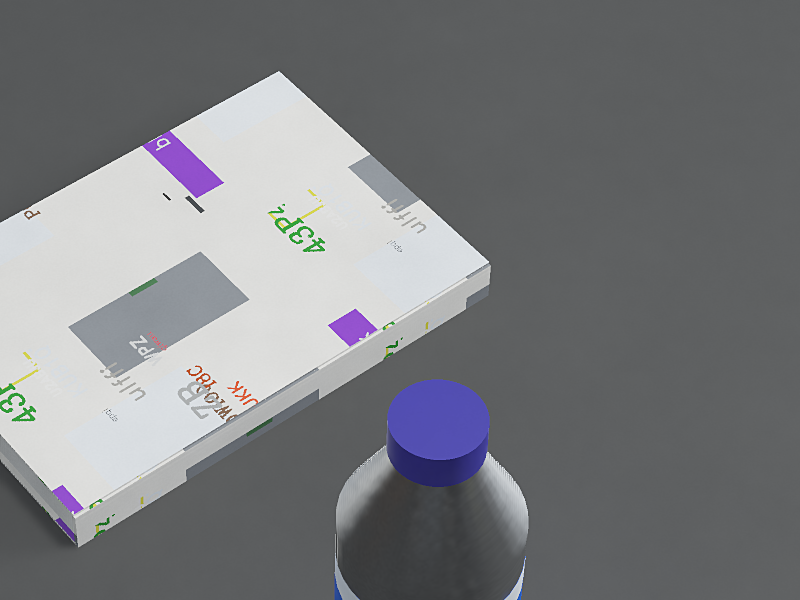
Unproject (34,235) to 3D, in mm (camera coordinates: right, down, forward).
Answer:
(-138, -24, 1025)

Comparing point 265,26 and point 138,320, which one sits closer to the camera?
point 138,320

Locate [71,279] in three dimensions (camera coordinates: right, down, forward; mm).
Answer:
(-122, -8, 1011)

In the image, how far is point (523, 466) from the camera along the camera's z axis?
983 mm

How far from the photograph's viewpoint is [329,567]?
952 millimetres

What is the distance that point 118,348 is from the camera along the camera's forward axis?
3.249 feet

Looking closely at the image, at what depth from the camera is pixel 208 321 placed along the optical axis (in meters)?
1.000

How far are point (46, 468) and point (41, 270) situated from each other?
0.093 meters

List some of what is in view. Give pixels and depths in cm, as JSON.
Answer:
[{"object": "bottle", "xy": [431, 507], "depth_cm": 80.0}]

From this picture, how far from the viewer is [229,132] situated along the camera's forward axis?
3.488ft

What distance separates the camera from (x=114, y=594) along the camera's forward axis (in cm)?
94.2

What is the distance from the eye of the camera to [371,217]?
103.6 cm

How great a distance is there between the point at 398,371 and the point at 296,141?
0.110 meters

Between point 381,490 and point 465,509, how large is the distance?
0.085 feet

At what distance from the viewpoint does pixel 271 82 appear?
1.082 meters

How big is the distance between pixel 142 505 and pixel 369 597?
0.165 metres

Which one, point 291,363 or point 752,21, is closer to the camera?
point 291,363

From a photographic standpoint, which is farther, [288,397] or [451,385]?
[288,397]
